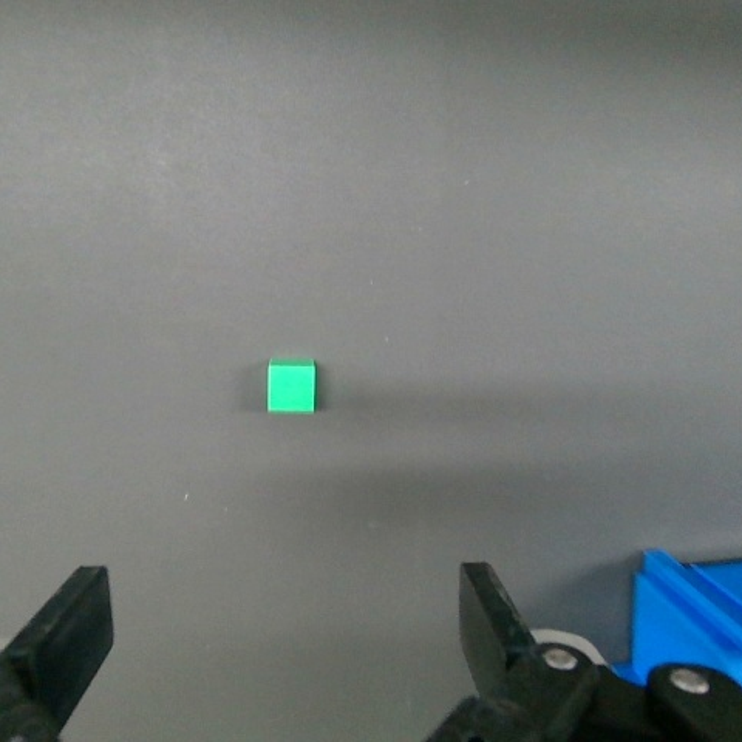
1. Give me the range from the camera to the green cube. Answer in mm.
Looks like 459 mm.
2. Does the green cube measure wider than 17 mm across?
yes
